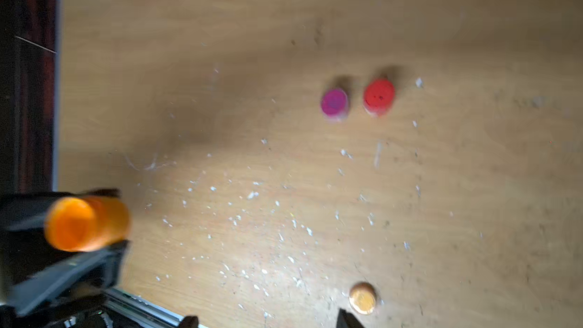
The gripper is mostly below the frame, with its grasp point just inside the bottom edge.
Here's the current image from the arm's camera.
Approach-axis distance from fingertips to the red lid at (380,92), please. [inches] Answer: 8.7 in
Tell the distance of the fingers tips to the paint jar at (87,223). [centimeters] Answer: 11.8 cm
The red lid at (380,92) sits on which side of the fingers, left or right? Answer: Right
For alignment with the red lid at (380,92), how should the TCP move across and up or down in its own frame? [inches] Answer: 5.1 in right and 2.5 in up
